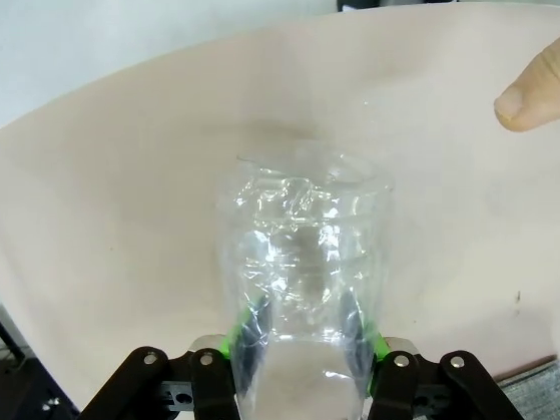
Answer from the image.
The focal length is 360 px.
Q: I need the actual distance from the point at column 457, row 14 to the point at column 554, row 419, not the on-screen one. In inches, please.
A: 10.3 inches
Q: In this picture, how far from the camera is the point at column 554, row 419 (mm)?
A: 170 millimetres
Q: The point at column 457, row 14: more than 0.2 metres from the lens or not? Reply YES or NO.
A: NO
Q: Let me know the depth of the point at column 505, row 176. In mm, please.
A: 158 millimetres
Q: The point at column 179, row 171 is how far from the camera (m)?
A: 0.154 metres
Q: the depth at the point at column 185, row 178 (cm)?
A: 15.5 centimetres
